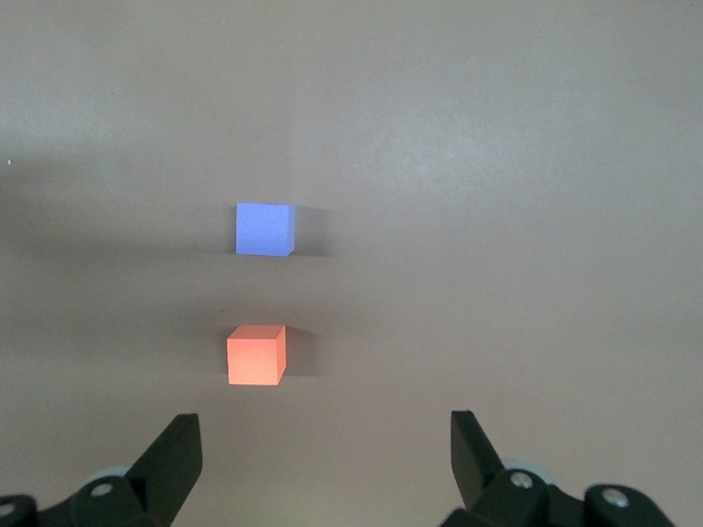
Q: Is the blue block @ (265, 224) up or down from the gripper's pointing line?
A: For pointing at the blue block @ (265, 224), the required vertical shift in gripper coordinates is up.
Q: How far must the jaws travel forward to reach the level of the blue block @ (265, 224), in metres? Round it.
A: About 0.34 metres along the axis.
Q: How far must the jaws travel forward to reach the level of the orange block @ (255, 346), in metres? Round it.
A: About 0.36 metres along the axis.
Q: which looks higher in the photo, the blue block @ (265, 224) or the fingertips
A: The blue block @ (265, 224) is higher in the photo.
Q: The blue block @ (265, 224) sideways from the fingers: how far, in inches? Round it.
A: 4 inches to the left to line up with the blue block @ (265, 224).
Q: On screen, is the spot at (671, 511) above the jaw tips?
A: No.
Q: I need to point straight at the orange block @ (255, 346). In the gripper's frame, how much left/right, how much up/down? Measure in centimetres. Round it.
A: The in-plane displacement from the gripper axis to the orange block @ (255, 346) amounts to 11 centimetres to the left and 8 centimetres down.
